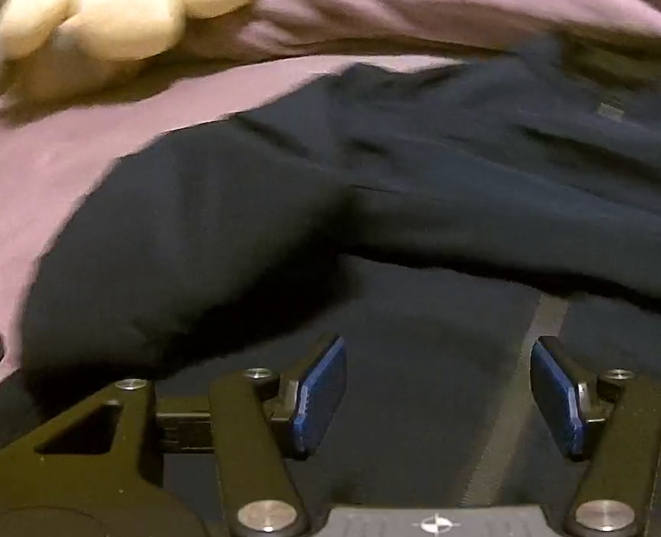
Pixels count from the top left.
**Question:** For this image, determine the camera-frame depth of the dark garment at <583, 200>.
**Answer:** 28.6 centimetres.

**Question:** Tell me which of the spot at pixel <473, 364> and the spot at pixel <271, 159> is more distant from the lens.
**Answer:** The spot at pixel <271, 159>.

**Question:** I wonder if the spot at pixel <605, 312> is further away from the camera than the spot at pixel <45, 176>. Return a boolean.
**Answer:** False

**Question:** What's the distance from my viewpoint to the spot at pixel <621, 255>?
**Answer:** 24.7 centimetres.

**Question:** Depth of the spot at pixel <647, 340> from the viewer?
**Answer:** 22.3 centimetres.

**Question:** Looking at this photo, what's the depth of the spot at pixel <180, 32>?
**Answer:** 74.4 centimetres.

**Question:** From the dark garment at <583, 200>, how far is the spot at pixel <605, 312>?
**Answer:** 7.2 centimetres.

